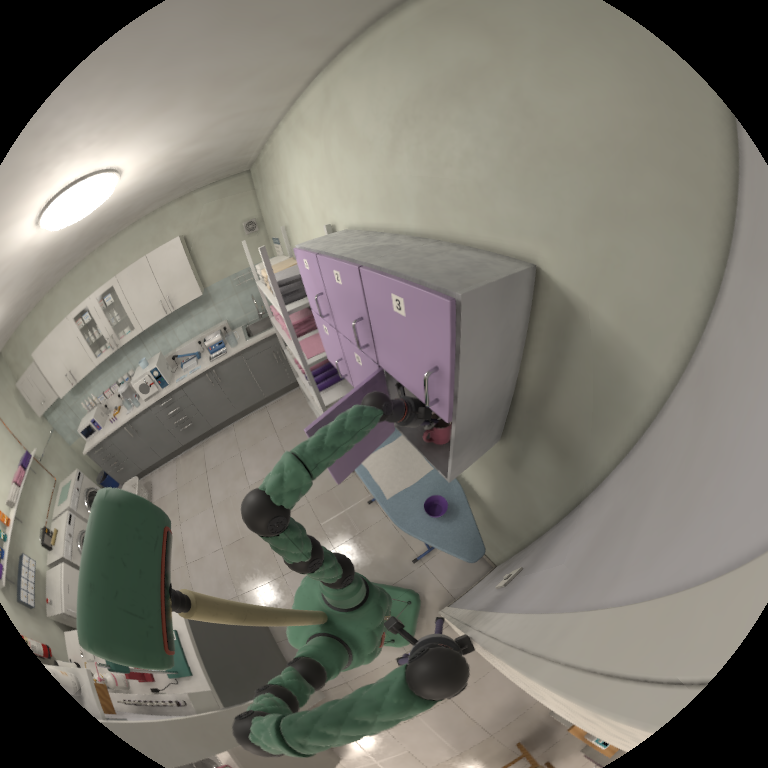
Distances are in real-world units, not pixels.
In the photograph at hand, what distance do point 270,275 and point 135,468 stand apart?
3.350 meters

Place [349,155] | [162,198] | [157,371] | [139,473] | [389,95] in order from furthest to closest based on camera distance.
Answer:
[139,473]
[157,371]
[162,198]
[349,155]
[389,95]

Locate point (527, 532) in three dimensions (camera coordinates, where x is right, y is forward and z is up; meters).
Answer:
(0.649, 0.952, -0.671)

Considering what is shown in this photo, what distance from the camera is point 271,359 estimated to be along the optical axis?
2.835 m

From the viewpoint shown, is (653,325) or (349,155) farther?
(349,155)

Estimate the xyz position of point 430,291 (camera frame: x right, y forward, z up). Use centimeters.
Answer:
(7.7, 42.0, 15.4)

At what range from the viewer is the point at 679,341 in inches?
9.77

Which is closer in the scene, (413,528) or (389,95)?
(389,95)

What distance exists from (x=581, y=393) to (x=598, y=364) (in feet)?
0.309

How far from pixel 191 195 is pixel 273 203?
1154 millimetres

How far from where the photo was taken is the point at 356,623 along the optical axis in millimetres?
622

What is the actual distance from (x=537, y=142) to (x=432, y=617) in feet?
7.507

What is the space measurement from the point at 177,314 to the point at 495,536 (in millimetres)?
3664

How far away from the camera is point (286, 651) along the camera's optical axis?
1145 millimetres

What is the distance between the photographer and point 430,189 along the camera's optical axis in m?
0.576

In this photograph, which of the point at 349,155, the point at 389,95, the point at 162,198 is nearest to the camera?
the point at 389,95

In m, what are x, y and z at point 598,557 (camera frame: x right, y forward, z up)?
(0.254, 0.193, -0.205)

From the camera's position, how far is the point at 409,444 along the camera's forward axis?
142.2 centimetres

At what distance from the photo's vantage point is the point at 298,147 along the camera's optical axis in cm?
98.2

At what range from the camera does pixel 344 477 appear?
84.1cm

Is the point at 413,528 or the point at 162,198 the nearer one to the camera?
the point at 413,528

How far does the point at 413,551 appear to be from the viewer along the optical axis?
5.621 feet

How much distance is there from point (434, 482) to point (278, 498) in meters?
0.958
